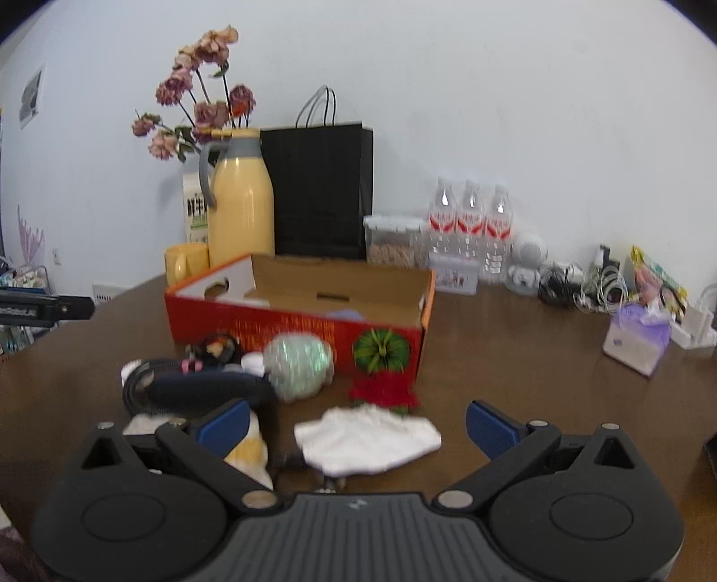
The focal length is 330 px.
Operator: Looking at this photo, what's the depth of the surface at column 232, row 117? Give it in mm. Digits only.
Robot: 520
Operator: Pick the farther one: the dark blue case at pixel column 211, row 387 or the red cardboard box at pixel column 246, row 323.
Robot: red cardboard box
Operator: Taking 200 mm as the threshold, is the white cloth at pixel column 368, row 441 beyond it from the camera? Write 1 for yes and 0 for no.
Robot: 1
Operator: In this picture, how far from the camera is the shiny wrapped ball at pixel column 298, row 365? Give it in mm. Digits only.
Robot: 299
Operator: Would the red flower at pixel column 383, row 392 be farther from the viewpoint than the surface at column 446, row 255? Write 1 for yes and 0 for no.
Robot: 0
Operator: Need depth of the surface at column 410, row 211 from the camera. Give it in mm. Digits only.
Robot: 743
